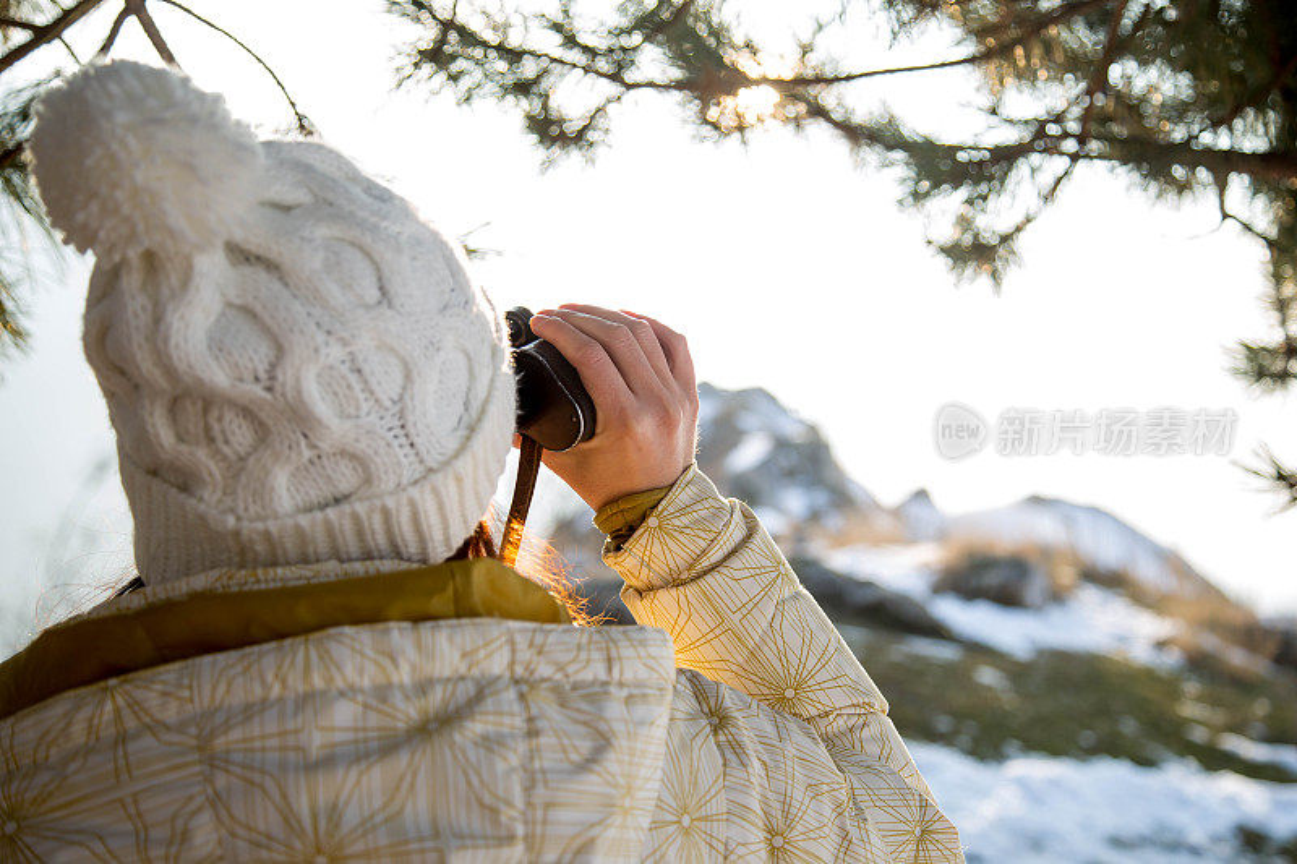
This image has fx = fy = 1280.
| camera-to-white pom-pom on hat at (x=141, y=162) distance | 622 millimetres |
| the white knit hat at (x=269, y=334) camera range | 649 millimetres |
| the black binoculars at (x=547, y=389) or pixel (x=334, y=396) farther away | The black binoculars at (x=547, y=389) |
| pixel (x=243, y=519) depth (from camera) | 672 millimetres |
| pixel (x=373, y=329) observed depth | 666 millimetres |
